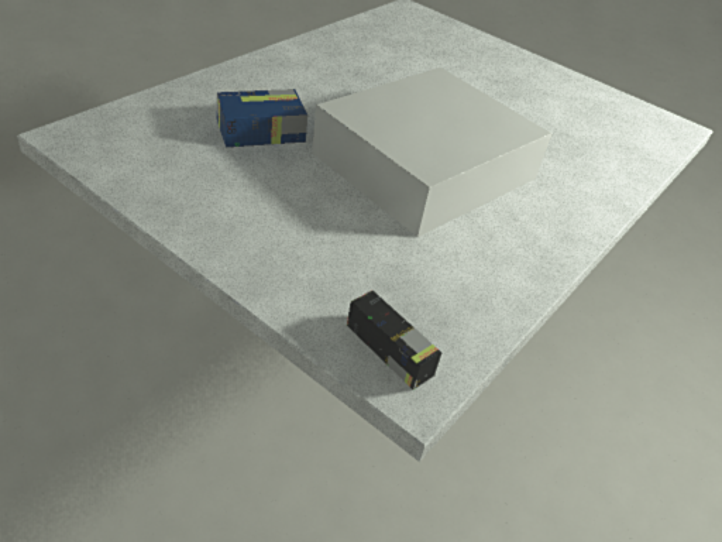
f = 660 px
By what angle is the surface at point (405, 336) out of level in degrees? about 0 deg
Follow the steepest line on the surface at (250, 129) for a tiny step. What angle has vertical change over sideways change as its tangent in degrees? about 90 deg
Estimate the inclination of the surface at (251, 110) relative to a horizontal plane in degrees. about 2 deg
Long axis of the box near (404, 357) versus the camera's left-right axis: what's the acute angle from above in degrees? about 49 deg
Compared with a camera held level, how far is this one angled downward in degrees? about 43 deg
